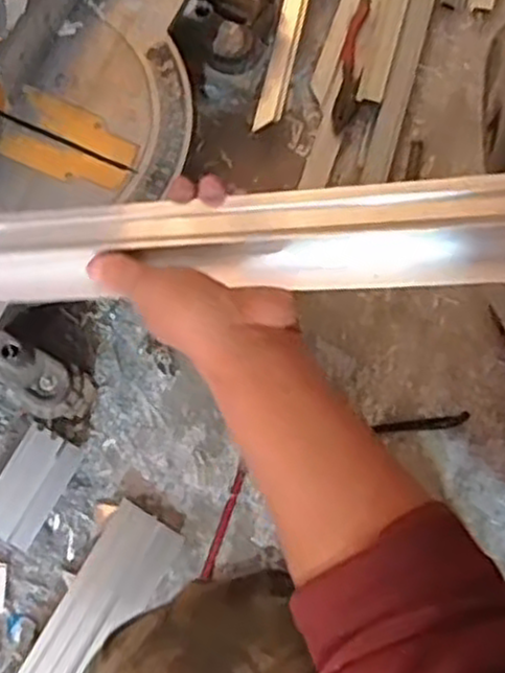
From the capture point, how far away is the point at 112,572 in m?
1.033

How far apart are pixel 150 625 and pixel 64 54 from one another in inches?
22.91

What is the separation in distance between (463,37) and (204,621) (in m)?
0.775

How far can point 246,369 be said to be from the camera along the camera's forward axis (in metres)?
0.407

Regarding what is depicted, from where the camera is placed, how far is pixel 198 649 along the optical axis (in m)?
0.383

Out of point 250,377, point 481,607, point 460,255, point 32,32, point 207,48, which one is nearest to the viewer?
point 481,607

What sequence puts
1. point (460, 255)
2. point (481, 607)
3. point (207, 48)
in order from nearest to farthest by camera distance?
point (481, 607) < point (460, 255) < point (207, 48)

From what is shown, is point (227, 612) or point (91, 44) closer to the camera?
point (227, 612)

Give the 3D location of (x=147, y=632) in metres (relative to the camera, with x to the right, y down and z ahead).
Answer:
(-0.053, 0.139, 0.385)

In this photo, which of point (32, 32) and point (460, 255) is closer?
point (460, 255)

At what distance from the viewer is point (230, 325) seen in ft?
1.377

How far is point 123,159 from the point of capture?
2.371 feet

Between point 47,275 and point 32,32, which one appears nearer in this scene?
point 47,275

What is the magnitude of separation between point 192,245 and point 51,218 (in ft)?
0.368

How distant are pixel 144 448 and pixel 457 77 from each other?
1.813 feet

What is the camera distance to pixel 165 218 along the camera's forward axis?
1.612 feet

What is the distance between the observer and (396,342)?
0.851m

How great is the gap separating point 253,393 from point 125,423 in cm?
43.0

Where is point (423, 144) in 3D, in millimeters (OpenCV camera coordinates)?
(191, -221, 883)

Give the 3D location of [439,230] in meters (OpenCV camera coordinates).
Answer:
(0.105, -0.064, 0.458)

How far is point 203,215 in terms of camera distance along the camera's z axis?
1.602ft

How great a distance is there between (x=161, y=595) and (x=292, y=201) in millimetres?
447

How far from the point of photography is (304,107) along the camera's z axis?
894 millimetres
